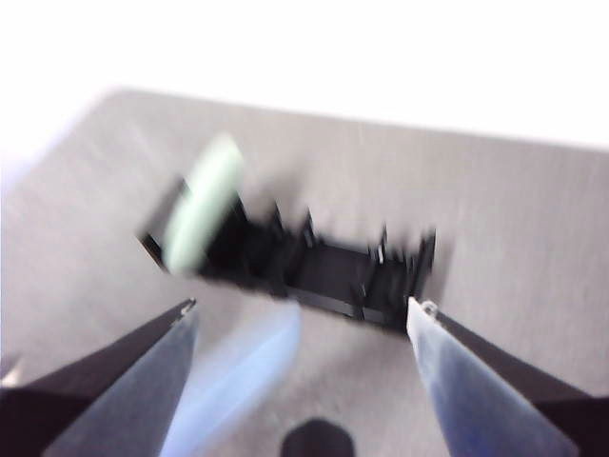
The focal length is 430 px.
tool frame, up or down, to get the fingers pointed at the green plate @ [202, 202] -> down
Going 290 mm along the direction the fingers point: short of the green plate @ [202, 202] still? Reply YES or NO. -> YES
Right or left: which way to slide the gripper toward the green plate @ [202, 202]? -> left
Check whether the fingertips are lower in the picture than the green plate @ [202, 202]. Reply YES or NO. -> YES
